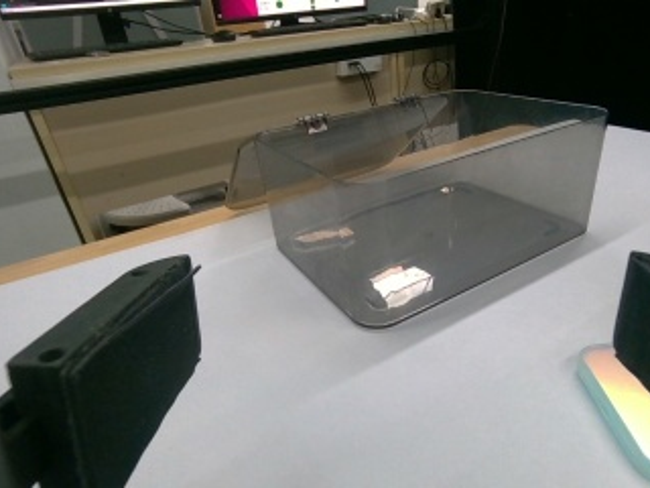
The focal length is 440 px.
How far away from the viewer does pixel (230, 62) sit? about 1.093 meters
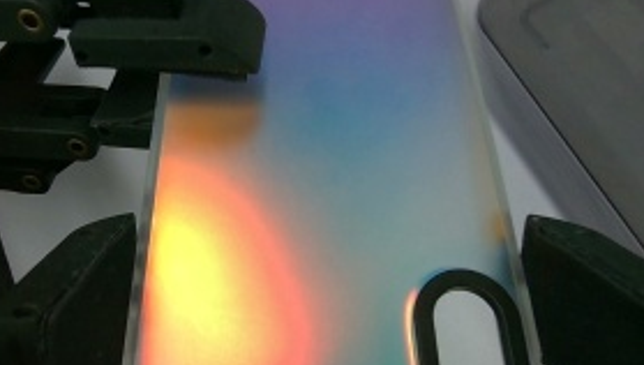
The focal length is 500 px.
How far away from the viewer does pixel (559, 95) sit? about 0.214 meters
